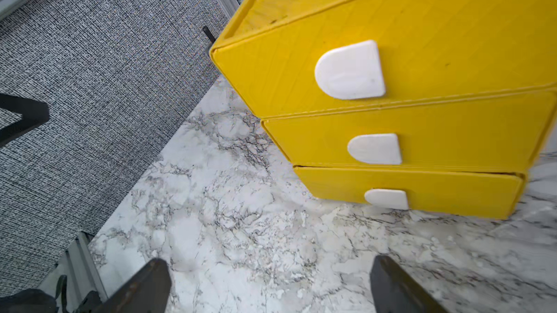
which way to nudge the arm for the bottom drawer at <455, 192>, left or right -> Right
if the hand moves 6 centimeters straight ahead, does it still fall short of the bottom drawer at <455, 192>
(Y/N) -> Y
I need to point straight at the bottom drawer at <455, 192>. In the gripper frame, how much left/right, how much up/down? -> Right: 15.5 centimeters, down: 3.7 centimeters
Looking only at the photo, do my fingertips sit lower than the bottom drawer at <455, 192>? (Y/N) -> Y
